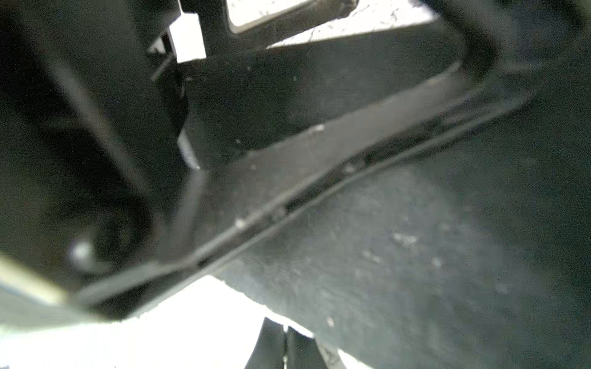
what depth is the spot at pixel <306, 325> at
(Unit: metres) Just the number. 0.060
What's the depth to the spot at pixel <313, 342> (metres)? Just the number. 0.066
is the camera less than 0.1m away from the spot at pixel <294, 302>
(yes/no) yes
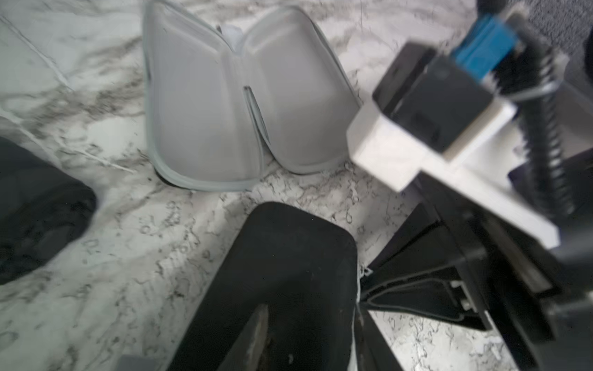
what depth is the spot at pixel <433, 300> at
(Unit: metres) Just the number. 0.137
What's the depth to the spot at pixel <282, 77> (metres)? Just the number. 0.235
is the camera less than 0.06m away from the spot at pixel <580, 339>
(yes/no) no
